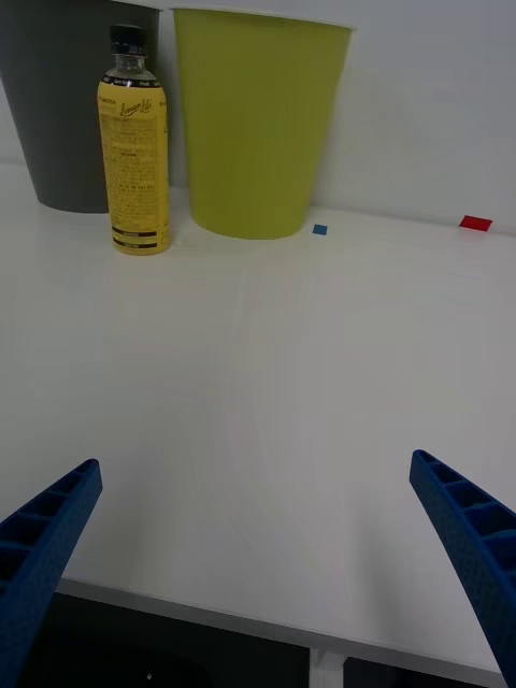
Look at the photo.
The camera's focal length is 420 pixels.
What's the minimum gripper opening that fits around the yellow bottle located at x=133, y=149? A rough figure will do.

Approx. 6 cm

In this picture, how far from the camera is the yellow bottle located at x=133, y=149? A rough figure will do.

Approx. 40 cm

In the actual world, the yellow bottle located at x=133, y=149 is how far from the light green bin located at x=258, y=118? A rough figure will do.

Approx. 14 cm

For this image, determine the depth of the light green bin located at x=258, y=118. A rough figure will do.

Approx. 44 cm

